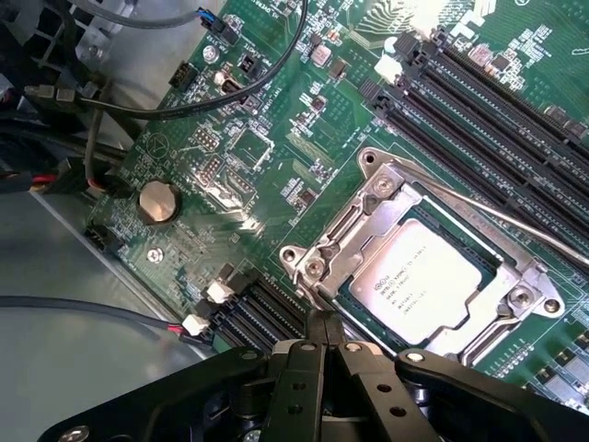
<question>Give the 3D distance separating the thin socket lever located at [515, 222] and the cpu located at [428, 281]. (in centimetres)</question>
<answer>The distance is about 4.0 centimetres.</answer>
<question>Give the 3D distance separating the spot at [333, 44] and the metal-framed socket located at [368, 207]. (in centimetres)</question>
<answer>The distance is about 7.2 centimetres.</answer>
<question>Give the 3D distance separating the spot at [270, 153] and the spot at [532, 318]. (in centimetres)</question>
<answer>The distance is about 13.1 centimetres.</answer>
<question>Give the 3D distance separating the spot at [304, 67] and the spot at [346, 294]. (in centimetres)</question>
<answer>The distance is about 10.1 centimetres.</answer>
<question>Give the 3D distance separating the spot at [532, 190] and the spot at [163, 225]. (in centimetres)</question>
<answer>The distance is about 16.5 centimetres.</answer>
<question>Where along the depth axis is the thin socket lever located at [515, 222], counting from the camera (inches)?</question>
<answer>4.8 inches or so.</answer>
